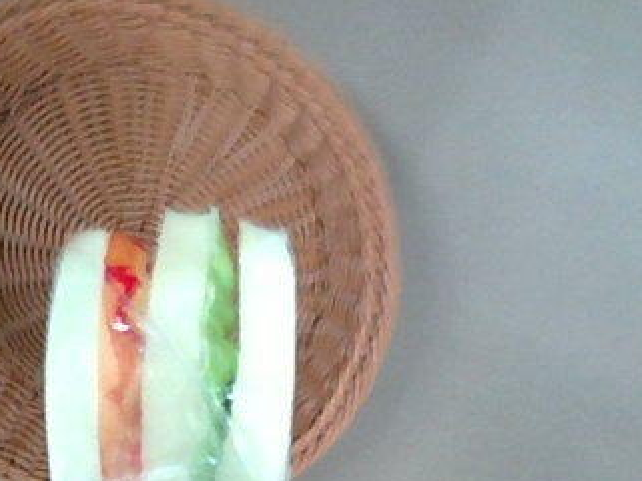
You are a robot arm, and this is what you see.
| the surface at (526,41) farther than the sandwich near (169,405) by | 30 cm |
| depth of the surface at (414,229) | 45 cm |
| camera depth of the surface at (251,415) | 13 cm |
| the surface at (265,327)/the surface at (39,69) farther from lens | The surface at (39,69) |
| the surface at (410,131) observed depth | 44 cm |
